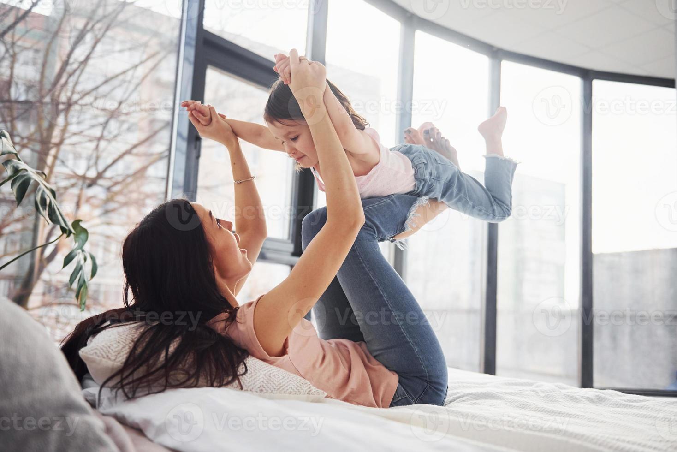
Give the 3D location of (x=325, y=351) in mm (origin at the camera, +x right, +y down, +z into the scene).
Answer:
(-29, 281, 1124)

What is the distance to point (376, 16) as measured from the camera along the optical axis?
3.43 metres

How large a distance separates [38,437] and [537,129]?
13.7 ft

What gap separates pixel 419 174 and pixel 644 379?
3.52 metres

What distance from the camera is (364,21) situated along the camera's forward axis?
3359 millimetres

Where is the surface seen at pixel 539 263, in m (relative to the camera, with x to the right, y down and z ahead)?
(1.60, 0.30, 3.98)

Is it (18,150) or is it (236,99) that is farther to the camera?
(236,99)

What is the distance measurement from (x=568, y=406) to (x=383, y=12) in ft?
9.82

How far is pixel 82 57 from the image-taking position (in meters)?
2.12

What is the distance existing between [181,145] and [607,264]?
3438mm

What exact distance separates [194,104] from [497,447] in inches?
49.1

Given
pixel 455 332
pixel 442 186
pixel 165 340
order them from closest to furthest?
1. pixel 165 340
2. pixel 442 186
3. pixel 455 332

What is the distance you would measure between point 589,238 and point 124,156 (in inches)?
138

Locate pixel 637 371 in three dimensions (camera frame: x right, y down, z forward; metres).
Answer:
(2.36, 1.14, 3.95)

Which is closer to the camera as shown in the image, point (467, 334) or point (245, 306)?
point (245, 306)

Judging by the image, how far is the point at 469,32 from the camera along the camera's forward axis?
150 inches

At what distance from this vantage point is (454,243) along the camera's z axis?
146 inches

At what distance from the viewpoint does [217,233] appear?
1150 millimetres

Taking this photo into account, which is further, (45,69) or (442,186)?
(45,69)

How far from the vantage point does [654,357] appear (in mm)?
3934

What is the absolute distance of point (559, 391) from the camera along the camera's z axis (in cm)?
132

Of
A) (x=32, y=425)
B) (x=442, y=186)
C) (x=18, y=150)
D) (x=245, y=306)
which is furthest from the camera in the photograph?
(x=18, y=150)

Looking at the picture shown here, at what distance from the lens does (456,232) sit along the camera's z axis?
146 inches
